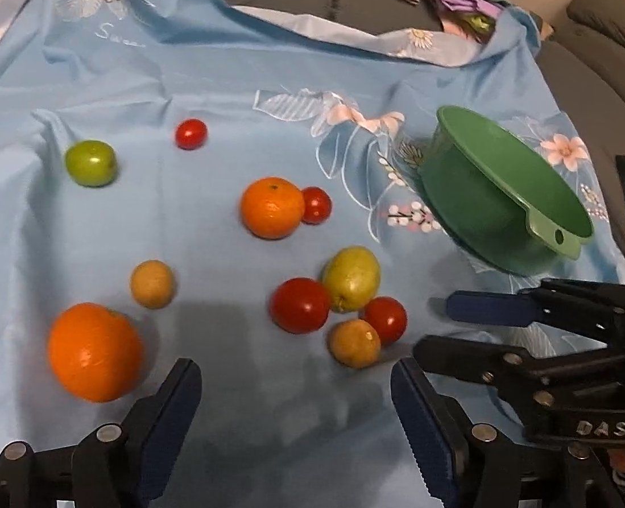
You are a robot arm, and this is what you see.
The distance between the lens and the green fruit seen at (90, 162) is 7.9 inches.
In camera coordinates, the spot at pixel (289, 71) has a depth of 17.8 inches.
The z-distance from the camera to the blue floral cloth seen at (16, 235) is 5.5 inches.
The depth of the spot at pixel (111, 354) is 4.7 inches.
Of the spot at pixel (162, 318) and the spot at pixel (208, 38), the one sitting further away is the spot at pixel (208, 38).
